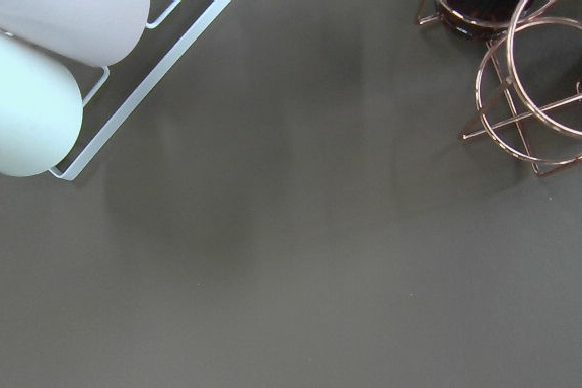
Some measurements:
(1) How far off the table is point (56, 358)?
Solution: It's 0.0 inches up.
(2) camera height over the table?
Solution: It's 13.7 inches up.
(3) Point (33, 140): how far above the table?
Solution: Its height is 4.4 inches.
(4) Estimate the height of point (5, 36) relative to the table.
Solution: It's 5.1 inches up.
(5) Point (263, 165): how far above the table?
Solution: It's 0.0 inches up.
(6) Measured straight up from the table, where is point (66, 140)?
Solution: Its height is 3.8 inches.
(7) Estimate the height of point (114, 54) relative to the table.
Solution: It's 3.6 inches up.
